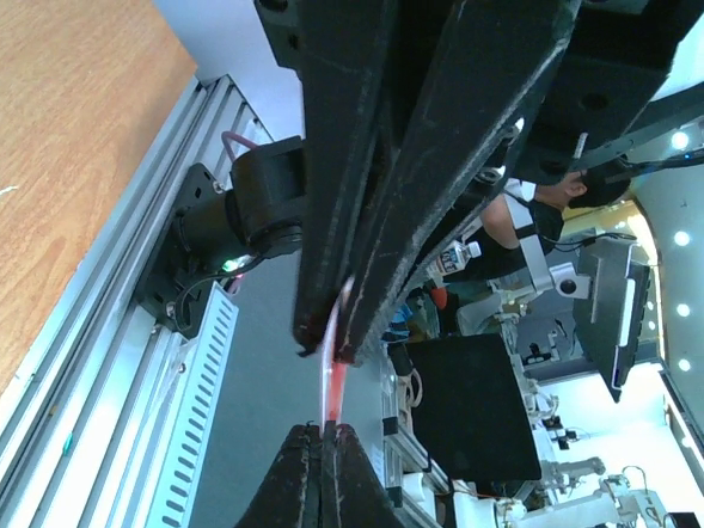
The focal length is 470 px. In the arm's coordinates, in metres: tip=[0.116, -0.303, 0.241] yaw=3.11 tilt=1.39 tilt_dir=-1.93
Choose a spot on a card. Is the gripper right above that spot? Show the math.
Card: at (330, 388)
Where the gripper would land: left of the picture
Gap right in the picture ≈ 0.005 m
Gap up in the picture ≈ 0.016 m
Picture right, in the arm's axes = (cos(yaw), sin(yaw)) = (cos(3.11), sin(3.11)) = (-1.000, 0.032)
Picture up, in the arm's axes = (-sin(yaw), cos(yaw)) = (-0.032, -1.000)
Move = gap right * picture right + gap up * picture up = 0.005 * (-1.000, 0.032) + 0.016 * (-0.032, -1.000) = (-0.006, -0.016) m
Goal = tip + move = (0.116, -0.303) + (-0.006, -0.016) = (0.110, -0.319) m
Length of the move = sqrt((-0.006)^2 + (-0.016)^2) = 0.017 m
Lined up (within 0.02 m)? 0.017 < 0.02, so yes
